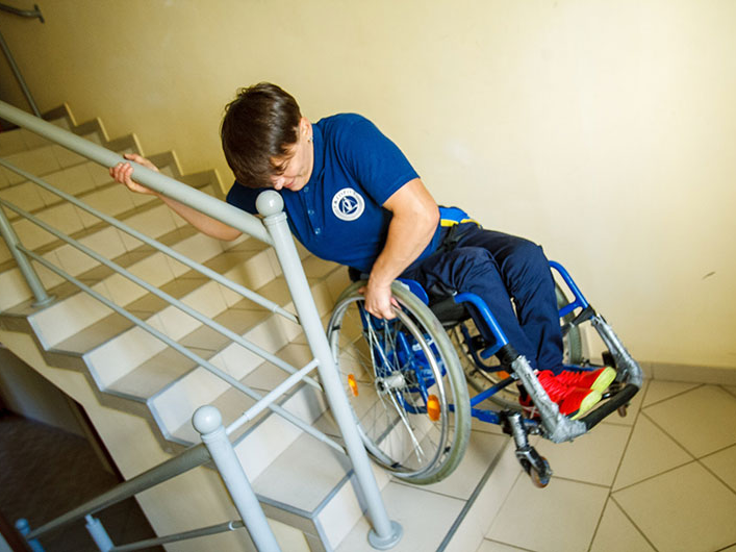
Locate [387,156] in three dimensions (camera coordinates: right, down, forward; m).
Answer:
(0.05, -0.29, 1.32)

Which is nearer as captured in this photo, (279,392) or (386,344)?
(279,392)

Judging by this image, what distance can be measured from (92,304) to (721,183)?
7.69 feet

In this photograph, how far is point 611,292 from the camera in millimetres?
2080

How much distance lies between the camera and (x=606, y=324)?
4.94ft

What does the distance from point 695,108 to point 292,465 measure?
1709mm

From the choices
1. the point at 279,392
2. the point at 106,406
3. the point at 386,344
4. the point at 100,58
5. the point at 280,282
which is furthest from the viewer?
the point at 100,58

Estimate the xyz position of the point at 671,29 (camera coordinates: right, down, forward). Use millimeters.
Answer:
(919, -744, 1620)

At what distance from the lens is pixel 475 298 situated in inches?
54.8

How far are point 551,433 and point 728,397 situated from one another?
1.02 m

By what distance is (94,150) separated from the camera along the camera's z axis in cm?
137

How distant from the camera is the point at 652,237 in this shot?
1906 mm

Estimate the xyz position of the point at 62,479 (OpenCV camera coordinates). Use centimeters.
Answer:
(-205, 137, 371)

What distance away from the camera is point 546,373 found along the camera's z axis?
1.46 meters

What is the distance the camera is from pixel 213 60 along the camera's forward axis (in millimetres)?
2621

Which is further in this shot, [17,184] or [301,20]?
[17,184]

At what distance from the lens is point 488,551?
1601 mm

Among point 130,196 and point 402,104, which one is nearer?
point 402,104

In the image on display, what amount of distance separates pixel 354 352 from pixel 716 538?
1.31 m

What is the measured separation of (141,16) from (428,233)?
2.30m

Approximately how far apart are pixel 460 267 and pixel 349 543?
0.88 metres

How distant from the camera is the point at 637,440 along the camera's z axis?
1.84m

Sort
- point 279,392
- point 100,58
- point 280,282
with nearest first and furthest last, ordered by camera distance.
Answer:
1. point 279,392
2. point 280,282
3. point 100,58
